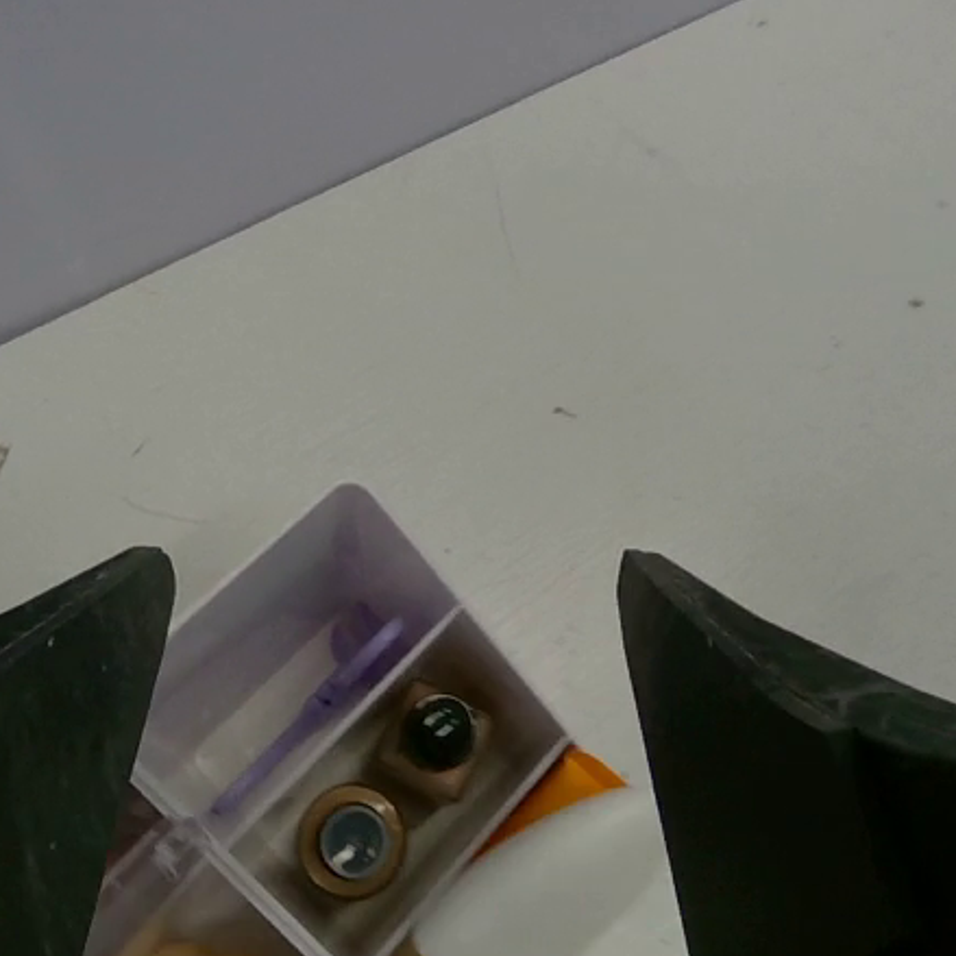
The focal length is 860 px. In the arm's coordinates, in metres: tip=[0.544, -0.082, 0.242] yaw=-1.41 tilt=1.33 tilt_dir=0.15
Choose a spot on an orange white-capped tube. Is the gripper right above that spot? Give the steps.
Orange white-capped tube: at (552, 902)
Where the gripper would land: (383, 689)
Offset right in the picture ≈ 0.047 m
Offset up in the picture ≈ -0.055 m
Picture right, in the arm's axes = (cos(yaw), sin(yaw)) = (cos(-1.41), sin(-1.41)) = (0.160, -0.987)
Picture up, in the arm's axes = (-sin(yaw), cos(yaw)) = (0.987, 0.160)
Move = offset right · picture right + offset up · picture up = 0.047 · (0.160, -0.987) + (-0.055) · (0.987, 0.160) = (-0.047, -0.055) m
Goal = tip + move = (0.544, -0.082) + (-0.047, -0.055) = (0.497, -0.137) m
Distance to move = √((-0.047)² + (-0.055)²) = 0.072 m
Lined up (within 0.02 m)? 0.072 ≥ 0.02, so no
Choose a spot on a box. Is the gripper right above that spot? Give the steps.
Box: at (356, 515)
Where the gripper would land: (383, 689)
Offset right in the picture ≈ -0.009 m
Offset up in the picture ≈ 0.050 m
Picture right, in the arm's axes = (cos(yaw), sin(yaw)) = (cos(-1.41), sin(-1.41)) = (0.160, -0.987)
Picture up, in the arm's axes = (-sin(yaw), cos(yaw)) = (0.987, 0.160)
Move = offset right · picture right + offset up · picture up = -0.009 · (0.160, -0.987) + 0.050 · (0.987, 0.160) = (0.048, 0.017) m
Goal = tip + move = (0.544, -0.082) + (0.048, 0.017) = (0.592, -0.065) m
Distance to move = √(0.048² + 0.017²) = 0.051 m
Lined up (within 0.02 m)? 0.051 ≥ 0.02, so no
